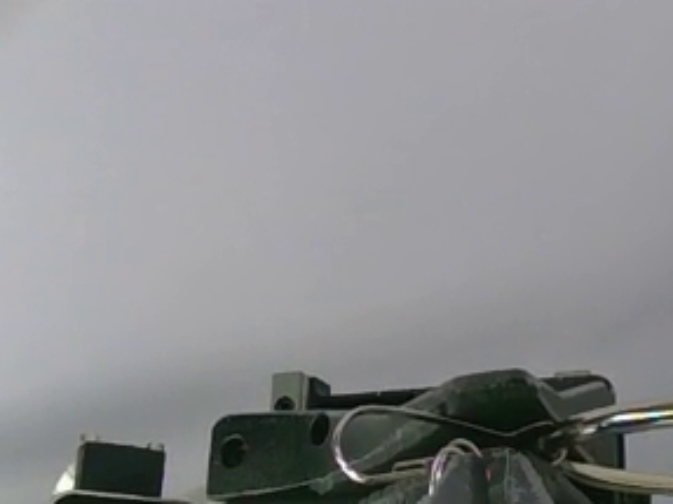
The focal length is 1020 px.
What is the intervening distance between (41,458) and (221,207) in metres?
0.23

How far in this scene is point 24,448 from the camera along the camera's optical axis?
2.417 ft

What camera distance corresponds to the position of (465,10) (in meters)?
0.62

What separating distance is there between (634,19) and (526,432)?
50.4 cm

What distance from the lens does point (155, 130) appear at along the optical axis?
65.3 cm

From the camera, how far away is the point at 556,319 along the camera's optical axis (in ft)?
2.24

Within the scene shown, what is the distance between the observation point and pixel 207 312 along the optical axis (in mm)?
694

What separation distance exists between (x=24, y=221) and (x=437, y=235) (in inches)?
10.22

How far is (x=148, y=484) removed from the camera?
0.29m

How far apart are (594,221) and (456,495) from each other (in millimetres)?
562

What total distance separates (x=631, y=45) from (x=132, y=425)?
42.1 centimetres

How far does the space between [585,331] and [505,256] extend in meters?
0.08

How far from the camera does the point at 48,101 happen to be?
0.65 meters

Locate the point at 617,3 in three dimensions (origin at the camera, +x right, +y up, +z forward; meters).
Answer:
(0.171, 0.150, 0.608)

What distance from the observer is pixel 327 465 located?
8.97 inches

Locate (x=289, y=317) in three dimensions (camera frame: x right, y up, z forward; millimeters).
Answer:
(-29, -45, 692)

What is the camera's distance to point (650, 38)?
613 mm

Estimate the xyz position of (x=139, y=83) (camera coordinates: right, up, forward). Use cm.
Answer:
(-11.4, 9.9, 64.4)
